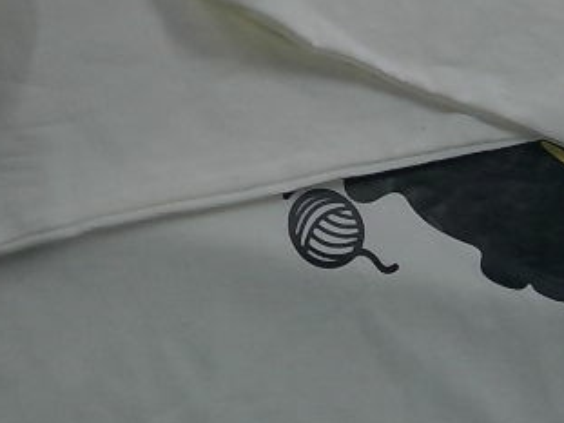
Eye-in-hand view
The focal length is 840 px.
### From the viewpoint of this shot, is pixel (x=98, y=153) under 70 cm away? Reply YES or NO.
YES

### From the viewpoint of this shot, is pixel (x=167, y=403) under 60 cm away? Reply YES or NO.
YES

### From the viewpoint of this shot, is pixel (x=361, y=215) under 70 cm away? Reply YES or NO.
YES

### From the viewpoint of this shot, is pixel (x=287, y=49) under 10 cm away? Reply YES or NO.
NO

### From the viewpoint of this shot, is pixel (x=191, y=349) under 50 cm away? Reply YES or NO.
YES

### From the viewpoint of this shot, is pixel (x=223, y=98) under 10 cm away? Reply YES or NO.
NO

